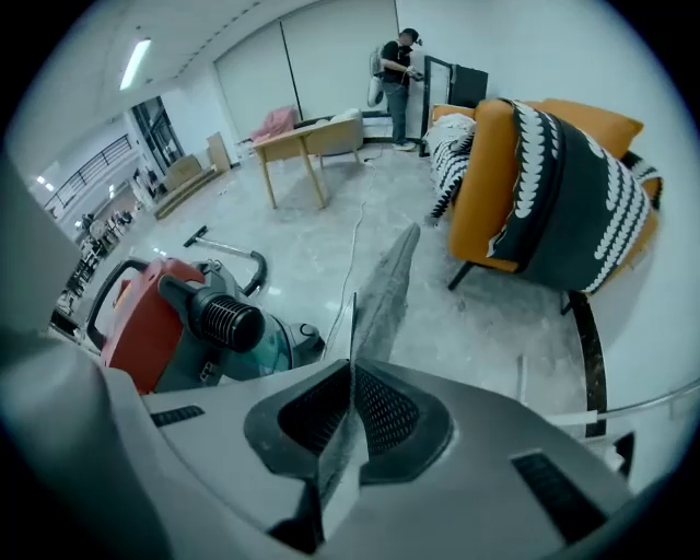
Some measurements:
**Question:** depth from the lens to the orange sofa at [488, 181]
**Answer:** 24.6 centimeters

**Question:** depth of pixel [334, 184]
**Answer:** 121.0 centimeters

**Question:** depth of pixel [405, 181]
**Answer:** 111.6 centimeters

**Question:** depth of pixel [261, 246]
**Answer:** 84.1 centimeters

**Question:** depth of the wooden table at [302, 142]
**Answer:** 70.5 centimeters

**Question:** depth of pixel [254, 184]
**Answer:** 166.4 centimeters

